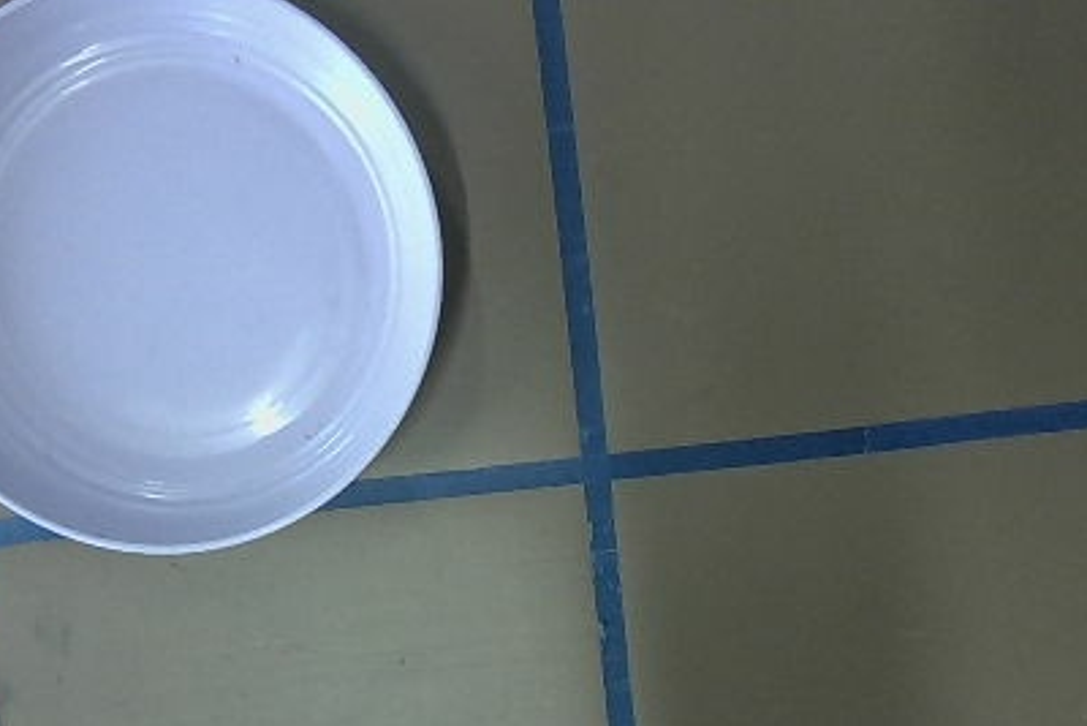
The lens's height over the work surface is 45.8 centimeters.
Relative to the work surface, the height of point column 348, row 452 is 2.0 centimeters.
